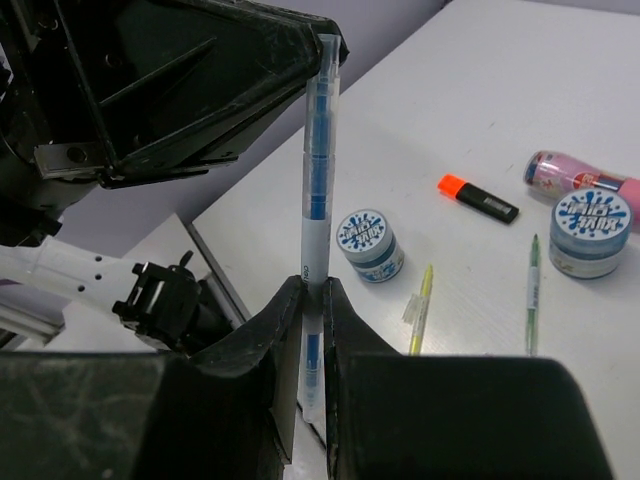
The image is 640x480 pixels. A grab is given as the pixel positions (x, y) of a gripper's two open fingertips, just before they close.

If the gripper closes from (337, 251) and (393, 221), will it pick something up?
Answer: Yes

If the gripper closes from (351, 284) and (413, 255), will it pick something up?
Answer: No

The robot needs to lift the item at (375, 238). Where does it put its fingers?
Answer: [[339, 262], [400, 227]]

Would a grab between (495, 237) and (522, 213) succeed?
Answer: No

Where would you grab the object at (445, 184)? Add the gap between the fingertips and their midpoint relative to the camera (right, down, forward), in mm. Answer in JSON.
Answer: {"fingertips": [[465, 213], [487, 188]], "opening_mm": 45, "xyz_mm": [185, -45, 489]}

